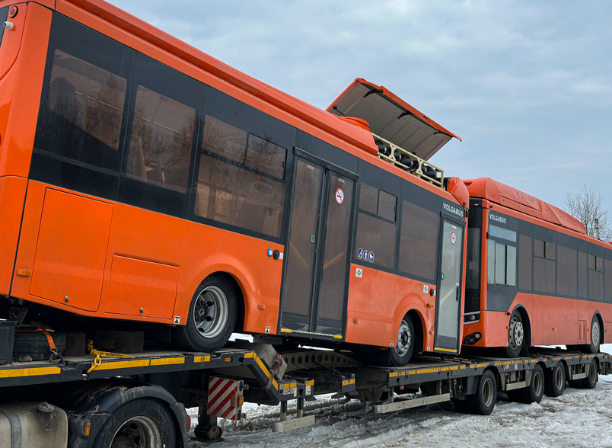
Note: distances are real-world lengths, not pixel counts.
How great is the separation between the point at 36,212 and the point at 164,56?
1.89 metres

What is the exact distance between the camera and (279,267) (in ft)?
24.3

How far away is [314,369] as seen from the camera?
919cm

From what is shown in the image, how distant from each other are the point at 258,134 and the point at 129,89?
5.94 feet

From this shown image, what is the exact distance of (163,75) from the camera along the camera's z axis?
5.93 metres

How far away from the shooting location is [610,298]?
19507mm

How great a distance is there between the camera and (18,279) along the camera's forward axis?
470cm

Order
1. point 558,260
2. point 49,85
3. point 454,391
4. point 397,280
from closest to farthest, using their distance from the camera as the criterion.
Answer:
1. point 49,85
2. point 397,280
3. point 454,391
4. point 558,260

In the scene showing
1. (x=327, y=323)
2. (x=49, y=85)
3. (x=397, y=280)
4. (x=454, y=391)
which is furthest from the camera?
(x=454, y=391)

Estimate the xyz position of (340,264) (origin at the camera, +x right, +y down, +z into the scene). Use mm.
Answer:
(411, 487, 8575)

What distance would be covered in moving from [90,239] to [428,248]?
6726 millimetres

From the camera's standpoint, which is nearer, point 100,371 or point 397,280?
point 100,371

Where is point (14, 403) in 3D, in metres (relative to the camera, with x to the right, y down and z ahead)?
(-2.16, 1.33, 5.20)

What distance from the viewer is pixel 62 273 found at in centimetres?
498

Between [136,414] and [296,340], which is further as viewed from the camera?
[296,340]

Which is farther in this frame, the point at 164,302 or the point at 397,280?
the point at 397,280

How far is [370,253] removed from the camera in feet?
30.3

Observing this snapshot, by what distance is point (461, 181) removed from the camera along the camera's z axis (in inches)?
517

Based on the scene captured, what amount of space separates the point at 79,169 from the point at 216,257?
1.72m

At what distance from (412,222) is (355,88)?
236cm

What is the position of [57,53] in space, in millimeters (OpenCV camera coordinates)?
(-1800, -1232, 5032)

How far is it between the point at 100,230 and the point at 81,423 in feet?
4.63

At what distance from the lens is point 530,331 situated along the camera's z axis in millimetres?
14621
